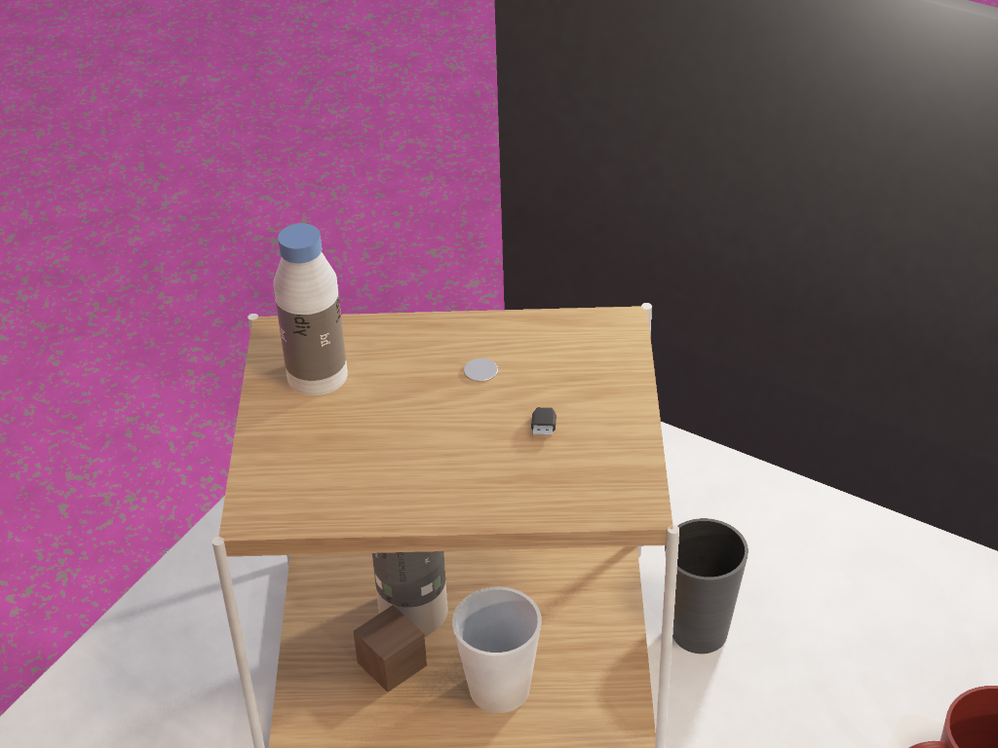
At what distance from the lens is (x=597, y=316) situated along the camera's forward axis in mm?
1330

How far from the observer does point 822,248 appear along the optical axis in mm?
1712

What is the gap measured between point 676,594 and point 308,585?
0.330 meters

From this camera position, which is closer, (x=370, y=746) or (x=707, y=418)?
(x=370, y=746)

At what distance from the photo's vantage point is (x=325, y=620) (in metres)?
1.460

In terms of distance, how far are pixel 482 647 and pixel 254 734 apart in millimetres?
208

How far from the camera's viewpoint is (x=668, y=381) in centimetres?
194.7

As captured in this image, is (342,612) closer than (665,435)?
Yes

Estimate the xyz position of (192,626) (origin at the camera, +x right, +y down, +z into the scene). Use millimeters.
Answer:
(-270, 222, 1480)

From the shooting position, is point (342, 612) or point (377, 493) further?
point (342, 612)

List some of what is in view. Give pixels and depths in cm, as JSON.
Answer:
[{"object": "bottle", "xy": [309, 314], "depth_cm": 121.6}, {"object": "block", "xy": [390, 648], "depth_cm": 138.2}]

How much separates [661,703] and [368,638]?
25.9 centimetres

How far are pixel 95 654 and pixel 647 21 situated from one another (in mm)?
799

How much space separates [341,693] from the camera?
4.594ft

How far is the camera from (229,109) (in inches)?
131.69

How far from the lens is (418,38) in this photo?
353.3 cm

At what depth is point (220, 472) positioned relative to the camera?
8.444ft

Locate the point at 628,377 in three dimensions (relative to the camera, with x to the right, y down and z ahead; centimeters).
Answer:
(9.8, 0.3, 127.4)
